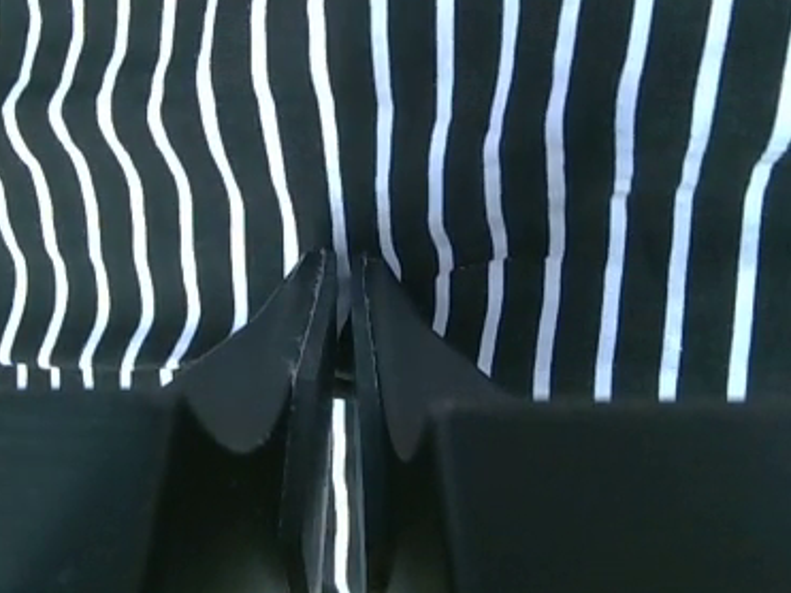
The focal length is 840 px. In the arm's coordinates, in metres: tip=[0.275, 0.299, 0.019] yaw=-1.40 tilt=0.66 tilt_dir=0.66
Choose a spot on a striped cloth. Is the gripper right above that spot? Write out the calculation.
Striped cloth: pixel (672, 111)
Where the gripper would land: (362, 251)
Error right in the picture ≈ 0.052 m
Error up in the picture ≈ 0.032 m
Picture right, in the arm's axes = (cos(yaw), sin(yaw)) = (cos(-1.40), sin(-1.40)) = (0.170, -0.985)
Picture up, in the arm's axes = (-sin(yaw), cos(yaw)) = (0.985, 0.170)
Move = error right × picture right + error up × picture up = 0.052 × (0.170, -0.985) + 0.032 × (0.985, 0.170) = (0.040, -0.046) m
Goal = tip + move = (0.275, 0.299) + (0.040, -0.046) = (0.315, 0.253) m
Distance to move = √(0.040² + (-0.046)²) = 0.061 m
Lined up (within 0.02 m)? 0.061 ≥ 0.02, so no
